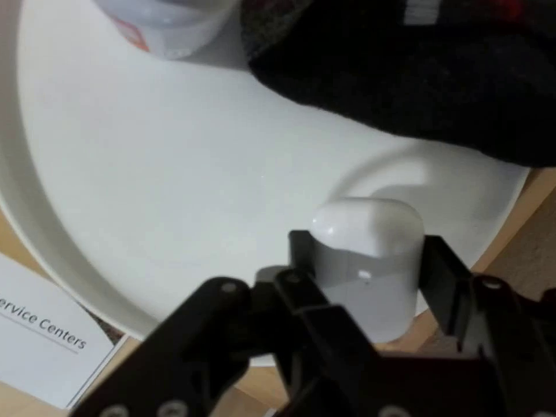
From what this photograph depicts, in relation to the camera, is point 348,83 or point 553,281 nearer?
point 348,83

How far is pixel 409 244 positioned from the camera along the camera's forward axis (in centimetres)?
16.6

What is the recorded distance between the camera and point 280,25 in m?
0.167

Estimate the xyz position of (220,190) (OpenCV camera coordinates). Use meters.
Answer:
(-0.028, -0.009, 0.210)

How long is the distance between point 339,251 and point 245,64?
96 mm

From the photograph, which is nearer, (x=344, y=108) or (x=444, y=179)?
(x=344, y=108)

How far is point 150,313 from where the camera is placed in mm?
212

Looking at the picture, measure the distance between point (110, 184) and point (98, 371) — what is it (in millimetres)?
131

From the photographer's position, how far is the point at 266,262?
0.224 metres

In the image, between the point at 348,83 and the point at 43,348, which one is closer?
the point at 348,83

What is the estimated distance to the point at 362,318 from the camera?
0.176 m

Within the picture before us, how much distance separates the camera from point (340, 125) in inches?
8.39

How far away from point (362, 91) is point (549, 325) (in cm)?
12.4

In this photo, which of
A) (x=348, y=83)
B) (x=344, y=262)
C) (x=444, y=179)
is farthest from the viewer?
(x=444, y=179)

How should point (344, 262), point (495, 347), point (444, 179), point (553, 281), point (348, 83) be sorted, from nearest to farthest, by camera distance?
point (495, 347)
point (344, 262)
point (348, 83)
point (444, 179)
point (553, 281)

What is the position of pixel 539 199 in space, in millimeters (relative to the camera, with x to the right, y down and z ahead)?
(161, -6, 257)

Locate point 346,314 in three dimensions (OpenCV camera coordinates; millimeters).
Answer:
(16, 25, 100)

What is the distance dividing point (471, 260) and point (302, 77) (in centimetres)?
14.3

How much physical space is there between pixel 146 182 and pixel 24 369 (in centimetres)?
14.4

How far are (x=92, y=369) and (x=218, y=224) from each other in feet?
0.424

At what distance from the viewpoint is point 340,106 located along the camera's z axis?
0.197 metres

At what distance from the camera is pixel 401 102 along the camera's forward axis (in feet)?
0.660

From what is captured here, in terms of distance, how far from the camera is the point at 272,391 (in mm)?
256
